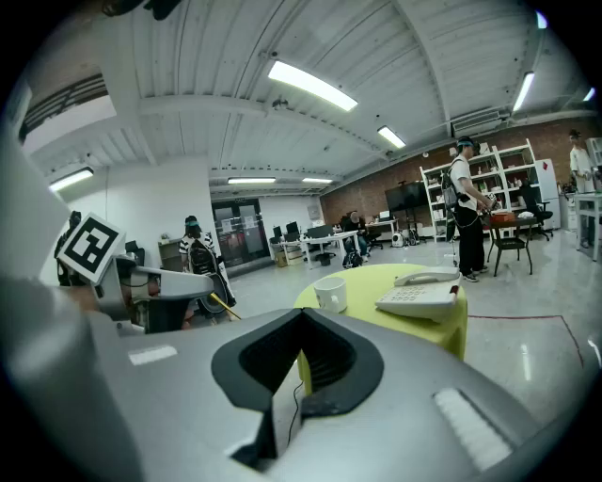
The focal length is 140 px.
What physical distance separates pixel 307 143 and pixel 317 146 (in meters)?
0.302

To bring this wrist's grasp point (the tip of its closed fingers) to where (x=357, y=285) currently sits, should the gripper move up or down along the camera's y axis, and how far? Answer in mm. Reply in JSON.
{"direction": "down", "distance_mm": 147}

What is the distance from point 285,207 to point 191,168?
353.4 centimetres

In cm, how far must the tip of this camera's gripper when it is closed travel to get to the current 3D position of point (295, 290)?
238.9

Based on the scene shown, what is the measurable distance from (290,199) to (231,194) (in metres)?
2.162

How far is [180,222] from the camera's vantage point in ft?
6.249

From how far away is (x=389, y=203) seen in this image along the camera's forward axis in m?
3.711

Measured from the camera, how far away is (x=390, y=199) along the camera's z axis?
366.2 cm

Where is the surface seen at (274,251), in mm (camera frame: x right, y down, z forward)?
(-1031, 466, 4989)

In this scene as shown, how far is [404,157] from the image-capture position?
313.1cm

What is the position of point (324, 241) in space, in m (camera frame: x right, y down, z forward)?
(0.431, 0.052, 2.741)

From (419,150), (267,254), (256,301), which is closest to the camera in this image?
(256,301)

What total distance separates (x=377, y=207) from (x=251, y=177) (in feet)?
12.378

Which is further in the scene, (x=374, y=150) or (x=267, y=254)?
(x=267, y=254)

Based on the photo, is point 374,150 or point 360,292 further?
point 374,150

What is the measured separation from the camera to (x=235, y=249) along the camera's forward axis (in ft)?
14.825

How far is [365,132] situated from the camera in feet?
8.187

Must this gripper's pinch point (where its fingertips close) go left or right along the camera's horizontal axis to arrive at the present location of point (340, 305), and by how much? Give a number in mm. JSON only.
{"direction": "right", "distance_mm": 114}

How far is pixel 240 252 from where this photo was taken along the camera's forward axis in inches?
180.67

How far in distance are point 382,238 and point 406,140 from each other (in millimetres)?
2851

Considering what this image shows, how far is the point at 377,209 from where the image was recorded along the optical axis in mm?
4182

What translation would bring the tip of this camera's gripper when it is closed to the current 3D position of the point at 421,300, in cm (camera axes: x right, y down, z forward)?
(26.8, 8.3, 13.5)

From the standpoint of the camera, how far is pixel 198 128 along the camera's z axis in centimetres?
149.4

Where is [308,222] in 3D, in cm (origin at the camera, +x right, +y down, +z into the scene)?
(24.0, -64.5, 558.9)

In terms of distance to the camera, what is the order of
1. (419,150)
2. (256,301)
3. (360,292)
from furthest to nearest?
(419,150)
(256,301)
(360,292)

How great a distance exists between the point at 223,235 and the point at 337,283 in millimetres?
4785

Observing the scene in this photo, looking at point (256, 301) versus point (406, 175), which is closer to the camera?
point (256, 301)
